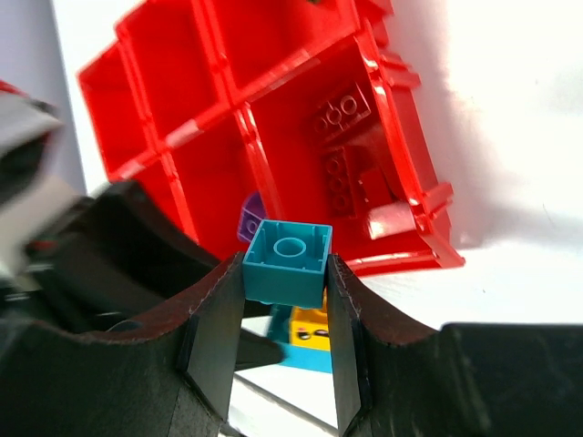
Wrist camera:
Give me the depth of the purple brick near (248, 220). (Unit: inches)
14.3 in.
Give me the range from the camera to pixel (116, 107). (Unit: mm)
449 mm.
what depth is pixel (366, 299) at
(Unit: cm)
9.5 cm.
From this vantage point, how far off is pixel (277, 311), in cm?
20.6 cm.
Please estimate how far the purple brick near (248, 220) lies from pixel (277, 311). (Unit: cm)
17.1 cm.
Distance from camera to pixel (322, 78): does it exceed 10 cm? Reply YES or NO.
YES.
